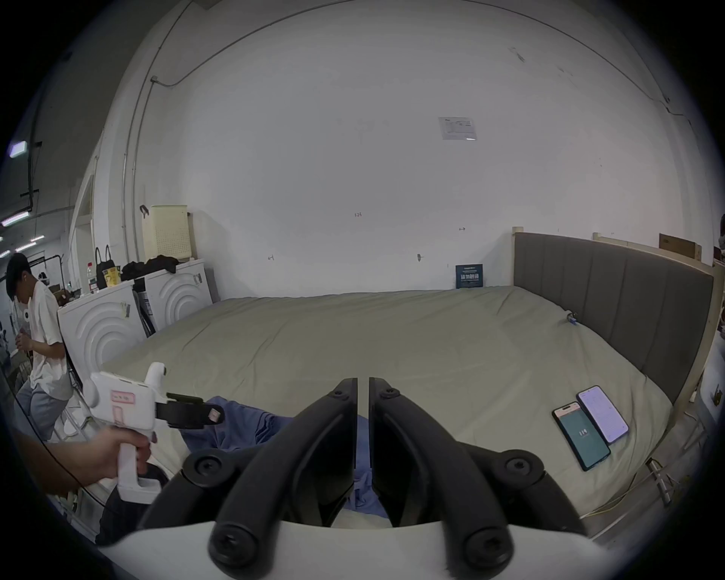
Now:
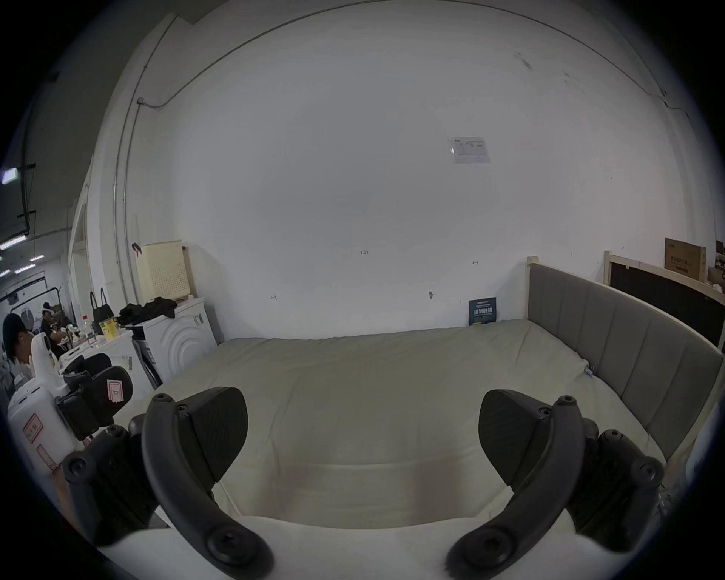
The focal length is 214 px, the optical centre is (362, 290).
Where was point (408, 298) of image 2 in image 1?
[396, 260]
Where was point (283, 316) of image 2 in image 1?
[278, 276]
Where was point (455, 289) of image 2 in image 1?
[442, 253]
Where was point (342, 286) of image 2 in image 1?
[335, 246]
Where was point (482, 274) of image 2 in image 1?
[468, 240]
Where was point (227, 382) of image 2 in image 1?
[218, 326]
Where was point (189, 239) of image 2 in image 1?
[194, 205]
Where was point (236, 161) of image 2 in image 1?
[245, 133]
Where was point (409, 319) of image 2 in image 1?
[398, 280]
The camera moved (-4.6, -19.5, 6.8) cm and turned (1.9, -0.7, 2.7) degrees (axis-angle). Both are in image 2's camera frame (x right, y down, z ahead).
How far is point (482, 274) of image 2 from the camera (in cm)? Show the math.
In image 1: (468, 240)
Lens distortion: too large to triangulate
Depth by eye ≈ 108.5 cm
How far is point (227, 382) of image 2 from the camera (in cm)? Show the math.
In image 1: (218, 326)
Lens distortion: too large to triangulate
Depth by eye ≈ 83.0 cm
